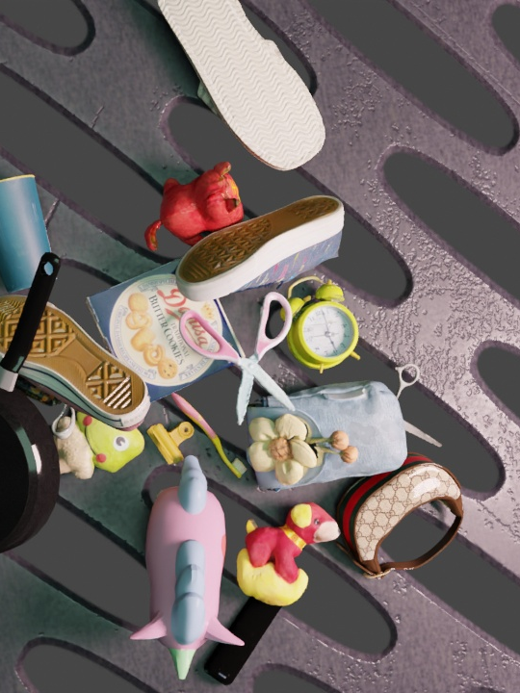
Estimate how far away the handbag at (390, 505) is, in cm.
109.9
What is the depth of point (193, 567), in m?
0.930
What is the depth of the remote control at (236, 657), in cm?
108.1
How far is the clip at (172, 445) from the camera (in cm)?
106.1
